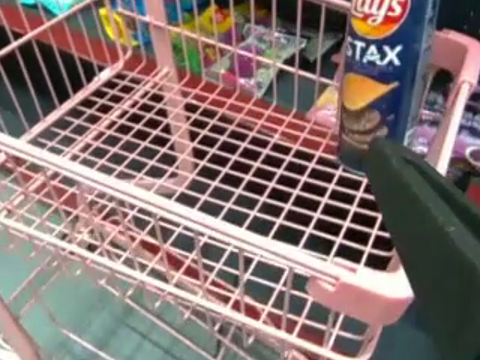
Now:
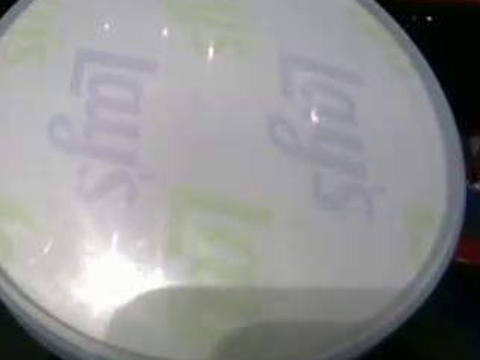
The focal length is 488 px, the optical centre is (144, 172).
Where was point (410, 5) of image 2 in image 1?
out of view
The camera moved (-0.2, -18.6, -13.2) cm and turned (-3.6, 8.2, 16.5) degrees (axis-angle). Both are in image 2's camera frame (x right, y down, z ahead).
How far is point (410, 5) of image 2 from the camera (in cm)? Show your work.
In image 1: out of view, so can't triangulate
Depth by eye ≈ 51.3 cm
